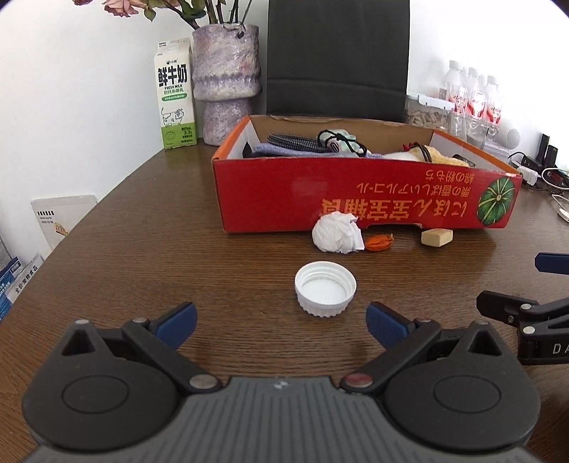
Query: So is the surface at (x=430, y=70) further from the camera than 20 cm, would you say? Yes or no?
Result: Yes.
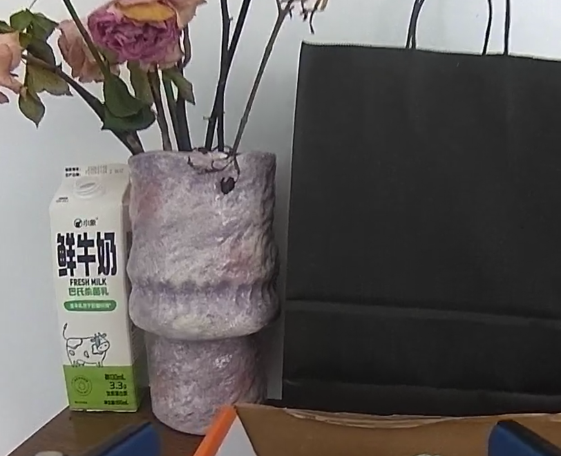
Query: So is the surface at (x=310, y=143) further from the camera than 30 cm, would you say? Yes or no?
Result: Yes.
